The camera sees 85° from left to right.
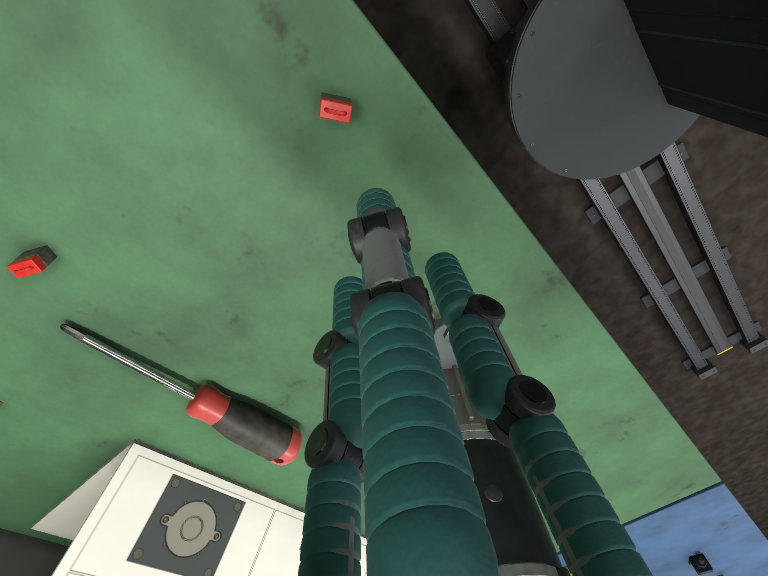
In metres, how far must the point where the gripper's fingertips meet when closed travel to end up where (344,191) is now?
0.100

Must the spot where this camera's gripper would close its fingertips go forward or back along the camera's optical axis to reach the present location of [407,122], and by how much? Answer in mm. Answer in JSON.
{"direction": "forward", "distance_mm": 61}

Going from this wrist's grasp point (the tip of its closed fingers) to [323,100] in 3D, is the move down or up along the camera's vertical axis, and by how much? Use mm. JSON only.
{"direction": "up", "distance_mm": 87}

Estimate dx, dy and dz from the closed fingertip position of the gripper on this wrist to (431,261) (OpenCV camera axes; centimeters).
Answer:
(1.7, -0.5, 0.9)

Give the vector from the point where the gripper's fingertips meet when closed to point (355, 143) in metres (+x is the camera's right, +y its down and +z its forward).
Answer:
(-0.020, -0.076, 0.065)

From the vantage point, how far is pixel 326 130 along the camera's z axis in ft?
0.771

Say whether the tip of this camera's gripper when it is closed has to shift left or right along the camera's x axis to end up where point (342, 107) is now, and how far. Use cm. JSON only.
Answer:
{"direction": "left", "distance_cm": 2.5}

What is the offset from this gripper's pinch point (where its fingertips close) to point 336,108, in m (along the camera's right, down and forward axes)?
(-0.028, -0.084, 0.036)

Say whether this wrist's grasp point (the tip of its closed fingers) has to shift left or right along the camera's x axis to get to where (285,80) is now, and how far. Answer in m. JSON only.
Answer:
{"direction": "left", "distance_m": 0.055}

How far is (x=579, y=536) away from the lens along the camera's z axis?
0.094m

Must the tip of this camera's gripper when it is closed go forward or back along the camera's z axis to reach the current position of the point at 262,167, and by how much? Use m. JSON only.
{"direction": "forward", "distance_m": 0.067}

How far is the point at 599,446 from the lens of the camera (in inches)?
17.77

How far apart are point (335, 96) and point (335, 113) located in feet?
0.056

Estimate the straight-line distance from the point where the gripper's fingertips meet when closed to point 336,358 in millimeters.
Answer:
46

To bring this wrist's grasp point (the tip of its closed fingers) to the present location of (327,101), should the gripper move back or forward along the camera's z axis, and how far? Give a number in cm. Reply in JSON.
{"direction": "forward", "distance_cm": 3.4}

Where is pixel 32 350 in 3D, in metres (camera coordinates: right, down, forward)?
(-0.254, 0.045, 0.302)

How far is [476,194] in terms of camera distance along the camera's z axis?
0.875 feet

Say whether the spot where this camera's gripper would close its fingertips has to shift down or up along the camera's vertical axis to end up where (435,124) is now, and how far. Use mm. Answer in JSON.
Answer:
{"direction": "up", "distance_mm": 86}

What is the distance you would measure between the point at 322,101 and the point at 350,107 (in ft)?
0.047
